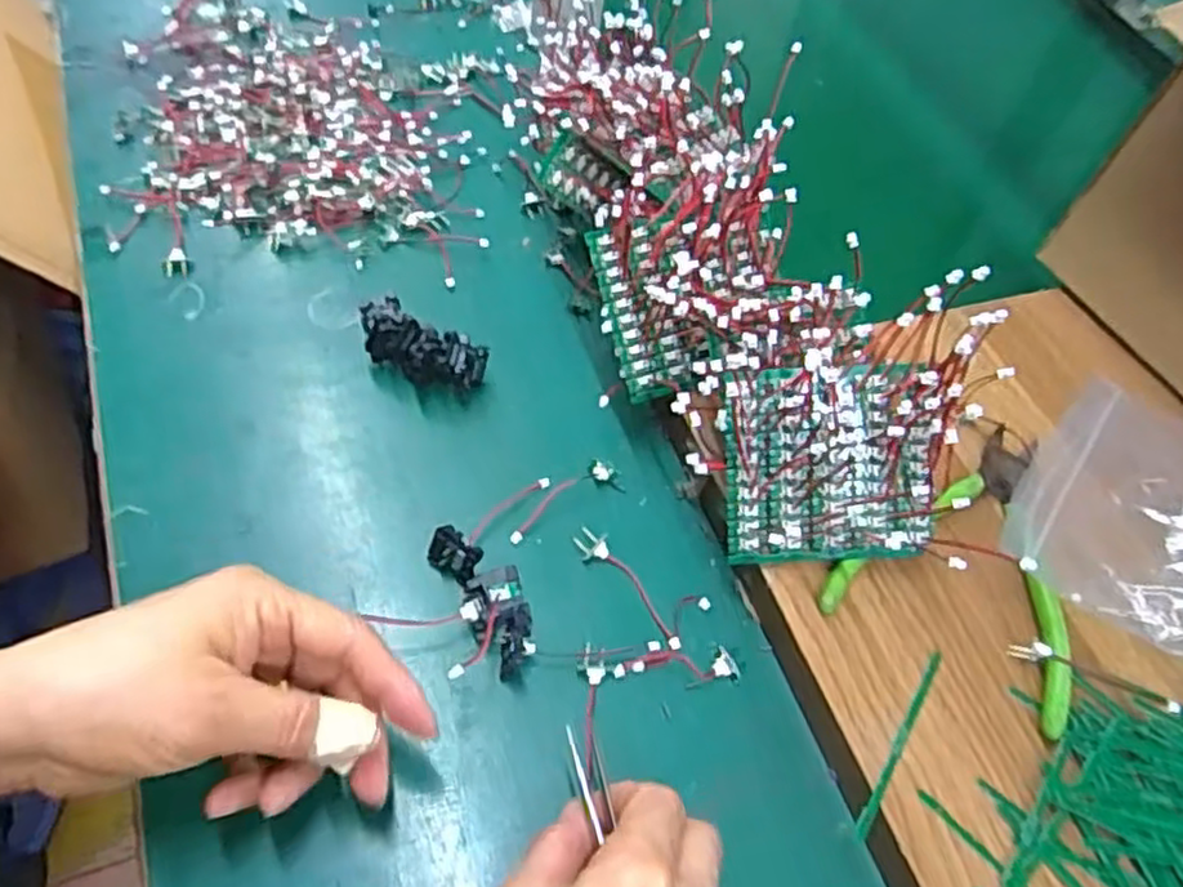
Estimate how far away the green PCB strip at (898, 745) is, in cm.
34.3
